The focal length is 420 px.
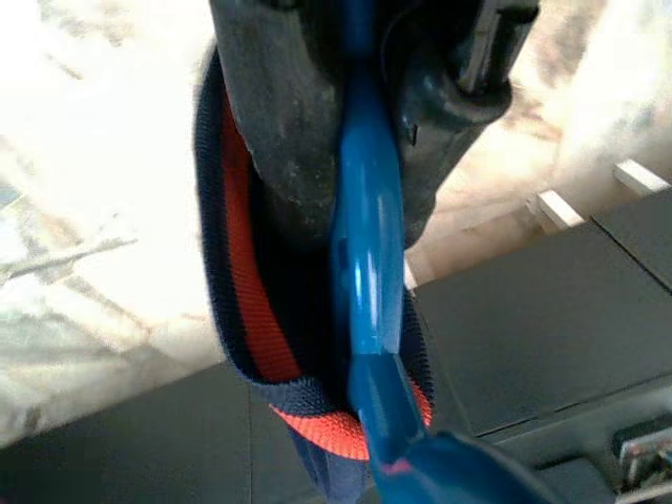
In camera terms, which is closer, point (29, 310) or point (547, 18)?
point (547, 18)

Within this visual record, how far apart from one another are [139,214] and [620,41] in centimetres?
107.1

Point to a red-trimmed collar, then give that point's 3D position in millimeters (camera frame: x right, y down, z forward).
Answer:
(247, 315), at (-16, 11, 77)

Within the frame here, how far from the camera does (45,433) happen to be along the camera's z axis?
1.044 meters

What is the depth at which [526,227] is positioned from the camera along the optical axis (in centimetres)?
111.2

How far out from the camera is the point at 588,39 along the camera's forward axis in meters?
0.823

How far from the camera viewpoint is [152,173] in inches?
34.34

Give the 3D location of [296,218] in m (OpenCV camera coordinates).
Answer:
(-0.007, -0.007, 0.074)

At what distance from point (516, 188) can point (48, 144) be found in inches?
40.61

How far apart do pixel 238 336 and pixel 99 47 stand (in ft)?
2.723

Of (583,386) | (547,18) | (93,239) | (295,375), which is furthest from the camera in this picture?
(93,239)

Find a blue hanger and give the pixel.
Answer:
(368, 285)

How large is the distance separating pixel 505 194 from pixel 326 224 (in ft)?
3.518

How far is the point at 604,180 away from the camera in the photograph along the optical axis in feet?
3.421

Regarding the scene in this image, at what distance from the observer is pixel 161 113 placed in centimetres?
79.6

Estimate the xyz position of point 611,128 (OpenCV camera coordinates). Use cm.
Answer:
(63.4, -29.5, 95.4)

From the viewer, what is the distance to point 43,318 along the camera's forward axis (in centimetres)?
108.8

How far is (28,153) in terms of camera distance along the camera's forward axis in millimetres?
810

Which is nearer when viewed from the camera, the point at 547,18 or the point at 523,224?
the point at 547,18
